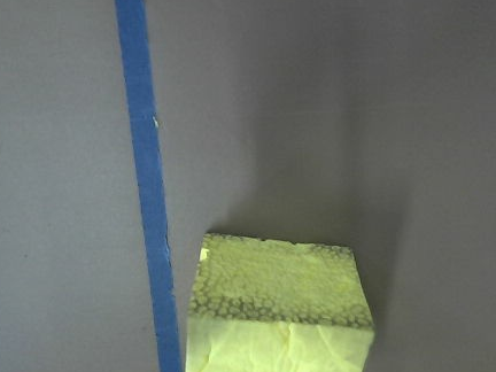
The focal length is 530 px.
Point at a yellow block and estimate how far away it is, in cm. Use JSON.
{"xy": [276, 371], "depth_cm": 16.8}
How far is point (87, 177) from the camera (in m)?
0.21
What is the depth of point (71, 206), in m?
0.21
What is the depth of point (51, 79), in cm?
19.2
